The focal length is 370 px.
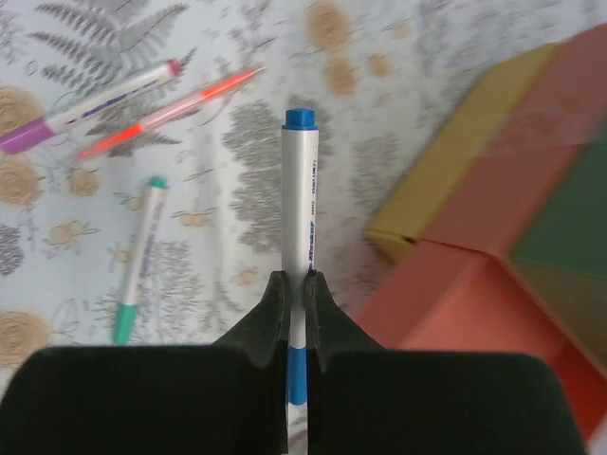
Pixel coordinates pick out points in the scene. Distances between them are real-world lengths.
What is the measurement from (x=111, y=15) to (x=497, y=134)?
0.920 ft

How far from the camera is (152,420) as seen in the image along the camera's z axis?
30mm

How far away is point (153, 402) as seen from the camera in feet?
0.10

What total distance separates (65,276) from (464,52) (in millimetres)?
385

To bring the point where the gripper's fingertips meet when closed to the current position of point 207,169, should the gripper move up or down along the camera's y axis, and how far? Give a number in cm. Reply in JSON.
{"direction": "up", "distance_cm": 6.6}

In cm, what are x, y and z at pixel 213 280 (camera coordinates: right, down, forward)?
(-7.0, 3.8, 29.2)

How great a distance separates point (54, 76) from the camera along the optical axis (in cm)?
24.1

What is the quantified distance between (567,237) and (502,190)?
0.06 metres

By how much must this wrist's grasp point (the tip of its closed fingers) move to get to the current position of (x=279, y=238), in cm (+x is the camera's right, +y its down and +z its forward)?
(-1.9, -1.4, 15.7)

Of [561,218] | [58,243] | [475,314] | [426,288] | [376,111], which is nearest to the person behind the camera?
[561,218]

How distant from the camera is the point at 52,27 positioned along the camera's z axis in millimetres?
238

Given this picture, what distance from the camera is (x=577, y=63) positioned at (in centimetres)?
25.0

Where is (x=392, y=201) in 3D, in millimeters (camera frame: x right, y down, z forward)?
(76, -26, 321)

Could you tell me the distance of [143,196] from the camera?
0.27 meters

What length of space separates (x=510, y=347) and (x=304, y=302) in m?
0.27

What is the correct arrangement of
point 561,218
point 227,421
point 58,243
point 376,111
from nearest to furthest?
point 227,421 → point 561,218 → point 58,243 → point 376,111

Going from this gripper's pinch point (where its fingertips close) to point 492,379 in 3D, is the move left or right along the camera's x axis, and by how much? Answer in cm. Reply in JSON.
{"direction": "right", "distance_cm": 1.8}

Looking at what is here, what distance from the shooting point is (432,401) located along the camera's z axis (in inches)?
1.20

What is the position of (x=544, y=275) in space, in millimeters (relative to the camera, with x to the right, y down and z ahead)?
(115, 21, 176)

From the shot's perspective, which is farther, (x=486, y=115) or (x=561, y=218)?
(x=486, y=115)

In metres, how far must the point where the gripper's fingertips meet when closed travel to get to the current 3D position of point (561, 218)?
0.13

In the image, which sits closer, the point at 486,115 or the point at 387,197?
the point at 486,115

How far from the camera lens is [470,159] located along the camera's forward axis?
271mm

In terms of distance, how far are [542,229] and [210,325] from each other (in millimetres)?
235

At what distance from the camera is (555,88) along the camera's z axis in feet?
0.82

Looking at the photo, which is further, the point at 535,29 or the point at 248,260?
the point at 535,29

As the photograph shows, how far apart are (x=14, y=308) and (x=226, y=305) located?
0.14 metres
